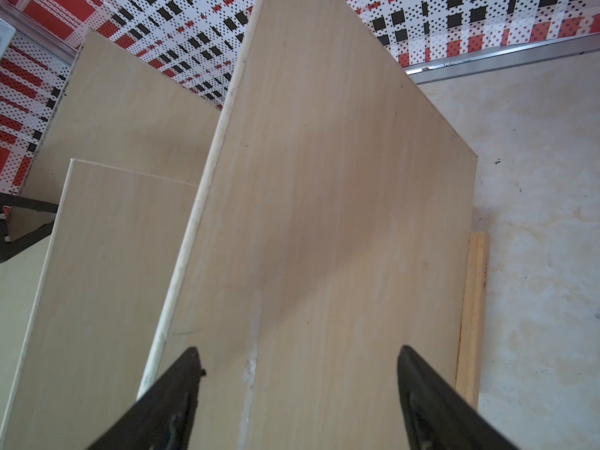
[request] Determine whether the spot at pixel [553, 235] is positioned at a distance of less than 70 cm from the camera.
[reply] yes
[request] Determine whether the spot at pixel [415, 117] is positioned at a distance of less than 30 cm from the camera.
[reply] yes
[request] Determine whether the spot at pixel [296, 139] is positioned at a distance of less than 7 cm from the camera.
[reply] no
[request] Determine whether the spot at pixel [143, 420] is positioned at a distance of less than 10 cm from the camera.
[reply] yes
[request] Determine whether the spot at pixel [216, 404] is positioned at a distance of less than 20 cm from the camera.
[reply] yes
